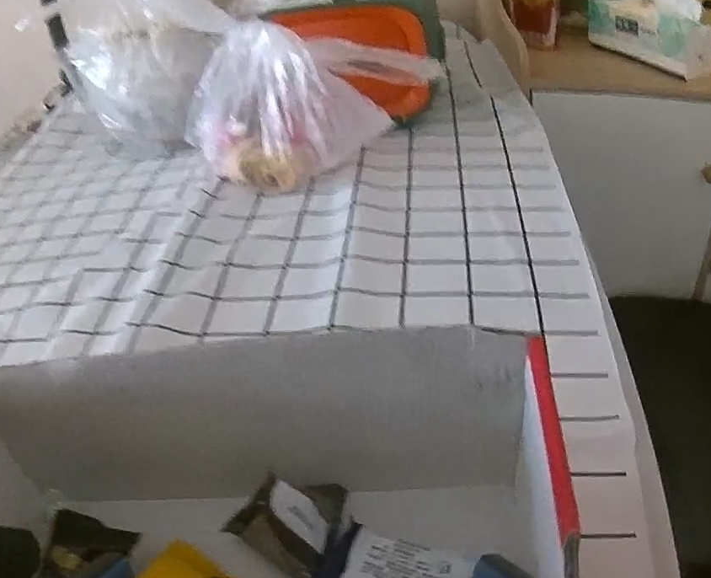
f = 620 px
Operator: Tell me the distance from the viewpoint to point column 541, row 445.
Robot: Approximately 0.218 metres.
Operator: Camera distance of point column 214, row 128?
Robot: Around 0.598 metres.
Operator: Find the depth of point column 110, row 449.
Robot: I'd estimate 0.297 metres.
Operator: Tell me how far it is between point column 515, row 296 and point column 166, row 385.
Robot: Just about 0.257 metres.
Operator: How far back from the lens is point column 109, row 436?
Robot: The depth is 0.293 metres.
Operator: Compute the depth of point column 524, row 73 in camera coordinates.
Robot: 0.684 metres.
